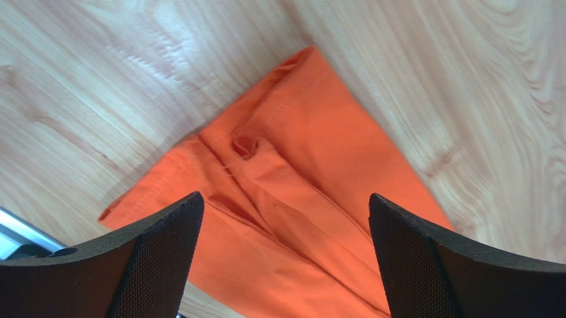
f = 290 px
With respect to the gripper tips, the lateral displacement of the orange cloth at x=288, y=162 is 1mm right.
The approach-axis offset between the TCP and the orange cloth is 62mm.
